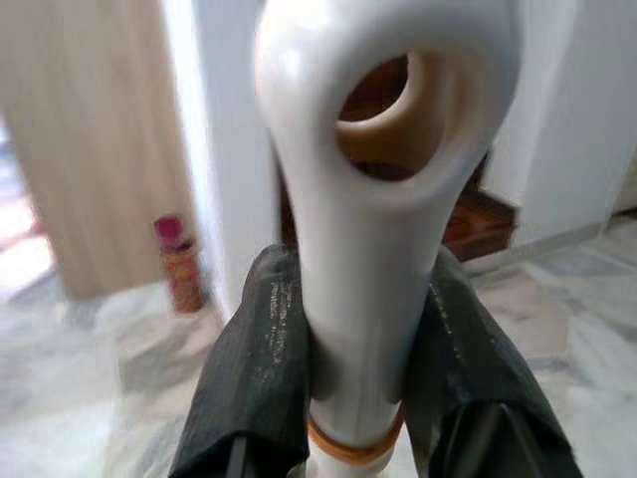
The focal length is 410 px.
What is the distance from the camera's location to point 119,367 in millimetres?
1081

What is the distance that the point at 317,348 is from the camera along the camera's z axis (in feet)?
0.225

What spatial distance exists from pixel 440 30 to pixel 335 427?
0.246 ft

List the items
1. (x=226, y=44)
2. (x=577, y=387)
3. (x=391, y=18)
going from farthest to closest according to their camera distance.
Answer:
(x=577, y=387) > (x=226, y=44) > (x=391, y=18)

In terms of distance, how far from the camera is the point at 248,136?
2.904 feet

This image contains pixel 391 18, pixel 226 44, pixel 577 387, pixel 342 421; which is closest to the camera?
pixel 391 18

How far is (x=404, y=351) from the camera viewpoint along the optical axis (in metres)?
0.069

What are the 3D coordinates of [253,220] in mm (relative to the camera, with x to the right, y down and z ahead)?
(-165, -40, 967)

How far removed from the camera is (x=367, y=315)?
62 mm

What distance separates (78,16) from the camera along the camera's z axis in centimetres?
97.5

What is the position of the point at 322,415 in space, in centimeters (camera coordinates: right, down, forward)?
(0.0, 3.6, 8.1)

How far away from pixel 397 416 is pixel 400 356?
0.94 inches

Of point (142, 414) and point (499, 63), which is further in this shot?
point (142, 414)

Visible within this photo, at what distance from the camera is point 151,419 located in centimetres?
94.9

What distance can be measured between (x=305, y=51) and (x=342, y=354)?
49 millimetres

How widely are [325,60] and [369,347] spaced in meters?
0.046

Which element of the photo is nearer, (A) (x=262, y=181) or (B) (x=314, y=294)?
(B) (x=314, y=294)

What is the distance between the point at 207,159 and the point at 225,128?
3.14 inches

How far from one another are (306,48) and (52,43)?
3.960 ft

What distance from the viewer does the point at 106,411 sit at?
963 millimetres

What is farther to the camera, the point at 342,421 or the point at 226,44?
the point at 226,44

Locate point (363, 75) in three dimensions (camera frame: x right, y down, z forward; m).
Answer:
(0.007, -0.027, 0.067)

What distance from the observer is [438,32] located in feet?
0.201
